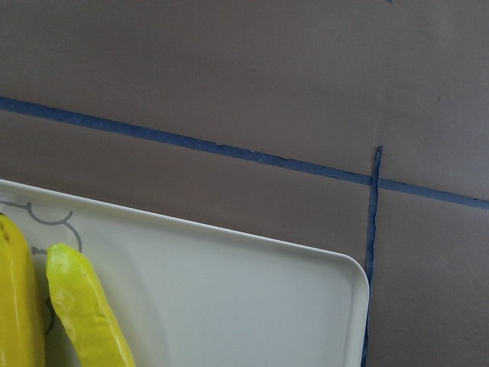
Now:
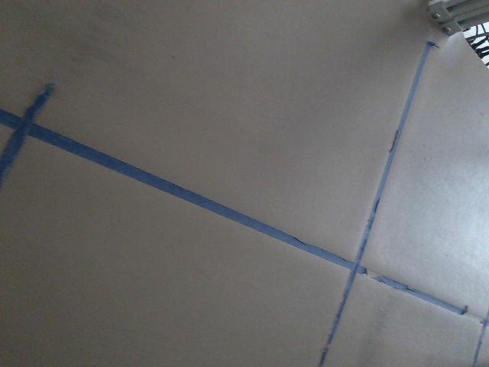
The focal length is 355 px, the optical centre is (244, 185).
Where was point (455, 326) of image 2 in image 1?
out of view
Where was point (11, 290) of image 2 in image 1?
[405, 305]
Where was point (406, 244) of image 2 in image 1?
out of view
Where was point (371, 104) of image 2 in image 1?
out of view
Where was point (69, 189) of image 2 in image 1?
[415, 220]
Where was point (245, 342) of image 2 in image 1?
out of view
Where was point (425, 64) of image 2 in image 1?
out of view
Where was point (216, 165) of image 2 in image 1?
out of view
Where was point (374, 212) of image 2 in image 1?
out of view
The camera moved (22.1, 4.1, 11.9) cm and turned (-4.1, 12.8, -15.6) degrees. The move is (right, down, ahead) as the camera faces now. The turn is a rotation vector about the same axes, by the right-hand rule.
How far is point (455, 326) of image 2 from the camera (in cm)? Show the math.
Match in image 1: out of view, so can't triangulate
Depth ~ 60.1 cm
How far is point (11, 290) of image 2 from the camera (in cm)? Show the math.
Match in image 1: (405, 305)
Lens distortion: small
Without the rotation = (405, 305) rotated by (4.1, -12.8, 15.6) degrees = (284, 296)
Parallax in x = 284 - 11 = 273 px
Pixels from centre = 284 - 244 = 40 px
Depth = (focal length * move right - pixels from centre * move ahead) / parallax = (355 * 22.1 - 40 * 11.9) / 273 = (7845.5 - 476) / 273 = 7369.5 / 273 = 27.0 cm
